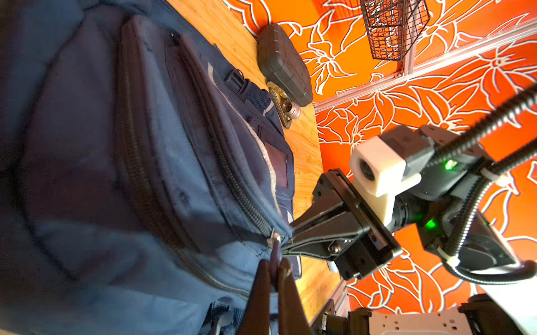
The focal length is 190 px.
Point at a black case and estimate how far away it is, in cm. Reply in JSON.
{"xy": [280, 62], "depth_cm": 48.7}
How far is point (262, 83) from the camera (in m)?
0.51
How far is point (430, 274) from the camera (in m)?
0.66
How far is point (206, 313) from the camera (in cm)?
16.3
